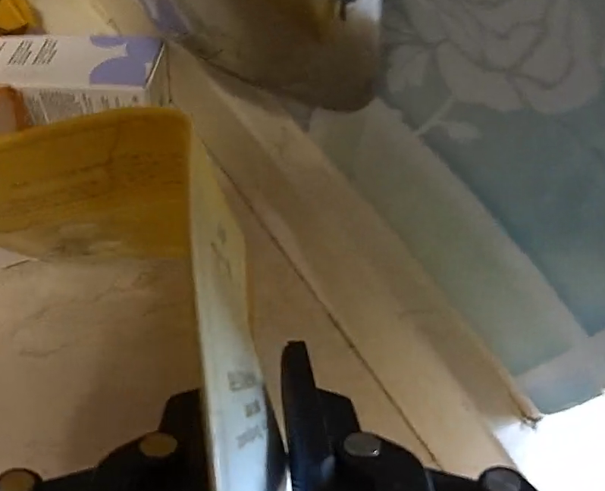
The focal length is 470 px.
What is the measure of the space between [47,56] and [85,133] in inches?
5.20

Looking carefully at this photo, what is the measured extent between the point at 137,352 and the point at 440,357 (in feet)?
0.327

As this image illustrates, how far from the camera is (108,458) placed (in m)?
0.072

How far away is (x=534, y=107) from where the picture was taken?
8.0 cm

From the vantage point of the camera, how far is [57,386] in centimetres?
13.9

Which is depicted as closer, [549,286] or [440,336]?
[549,286]

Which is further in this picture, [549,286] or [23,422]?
[23,422]

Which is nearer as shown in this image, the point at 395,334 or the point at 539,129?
the point at 539,129

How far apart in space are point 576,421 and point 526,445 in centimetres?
7.0

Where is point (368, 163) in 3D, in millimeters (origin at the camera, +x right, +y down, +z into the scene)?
(19, -24, 132)

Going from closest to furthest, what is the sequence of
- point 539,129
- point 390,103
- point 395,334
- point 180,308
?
1. point 539,129
2. point 390,103
3. point 395,334
4. point 180,308

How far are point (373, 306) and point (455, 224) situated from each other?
42 millimetres

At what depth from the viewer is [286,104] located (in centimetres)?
15.0

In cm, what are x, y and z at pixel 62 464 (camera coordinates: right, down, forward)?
(-7.7, 7.4, 12.6)

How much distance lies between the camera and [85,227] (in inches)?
5.04

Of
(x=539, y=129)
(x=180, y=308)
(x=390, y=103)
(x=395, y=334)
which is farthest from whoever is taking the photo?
(x=180, y=308)

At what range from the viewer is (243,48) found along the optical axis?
125mm

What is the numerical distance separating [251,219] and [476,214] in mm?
101

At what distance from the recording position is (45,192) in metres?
0.100

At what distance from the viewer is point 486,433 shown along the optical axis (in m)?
0.122

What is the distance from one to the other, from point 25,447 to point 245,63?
145mm

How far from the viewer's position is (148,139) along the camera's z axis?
0.268ft

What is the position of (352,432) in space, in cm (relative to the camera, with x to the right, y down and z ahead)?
(1.1, 3.8, 8.8)
